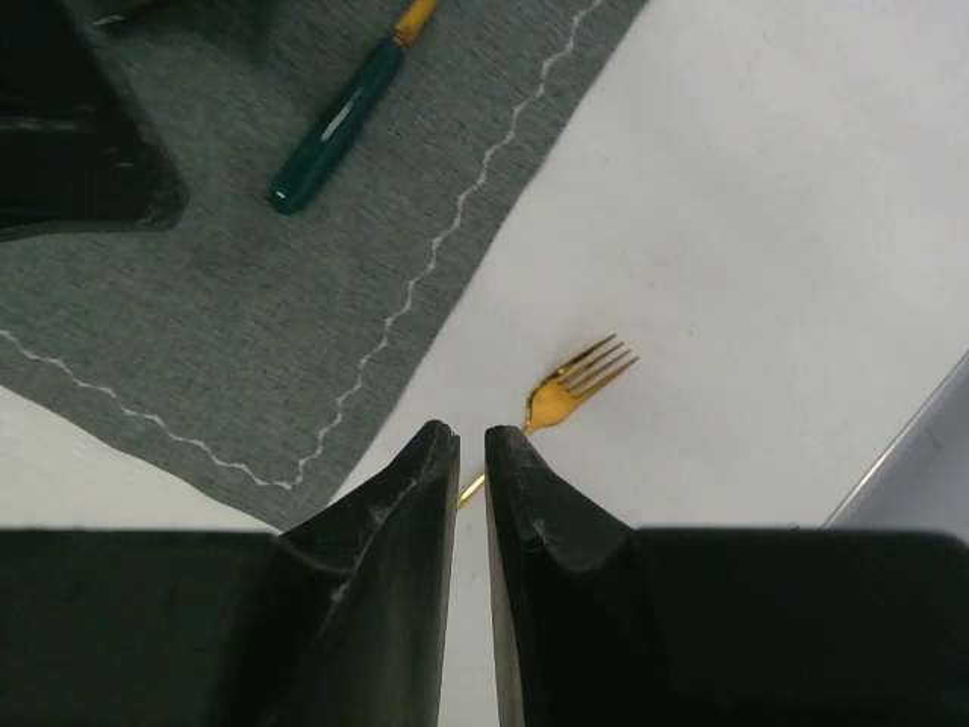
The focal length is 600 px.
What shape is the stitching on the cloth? It is a wavy line that turns a corner along the cloth's edges.
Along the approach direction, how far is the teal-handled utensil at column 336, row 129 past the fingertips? 0.152 metres
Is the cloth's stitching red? No, it's whitish.
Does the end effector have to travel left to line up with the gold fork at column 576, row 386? Nope
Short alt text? Cutlery and grey cloth below gripper
